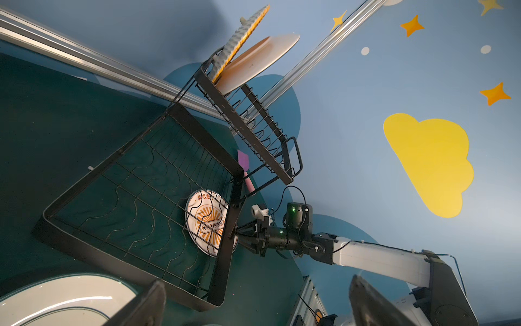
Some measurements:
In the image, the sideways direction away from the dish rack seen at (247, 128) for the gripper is right.
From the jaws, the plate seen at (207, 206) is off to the left as seen in the photo.
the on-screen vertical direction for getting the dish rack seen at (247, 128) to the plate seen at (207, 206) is down
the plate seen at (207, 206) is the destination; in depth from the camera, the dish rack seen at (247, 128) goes farther
